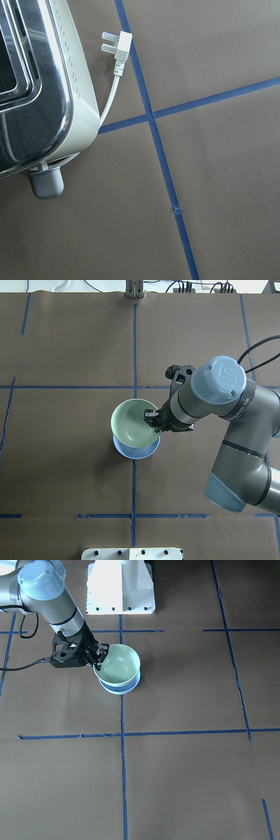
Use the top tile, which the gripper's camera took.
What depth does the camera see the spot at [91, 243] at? approx. 0.369m
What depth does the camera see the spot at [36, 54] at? approx. 0.188m
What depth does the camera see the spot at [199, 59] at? approx. 0.370m
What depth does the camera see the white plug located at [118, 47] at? approx. 0.334m
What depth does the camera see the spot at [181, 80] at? approx. 0.370m
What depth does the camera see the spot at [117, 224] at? approx. 0.370m
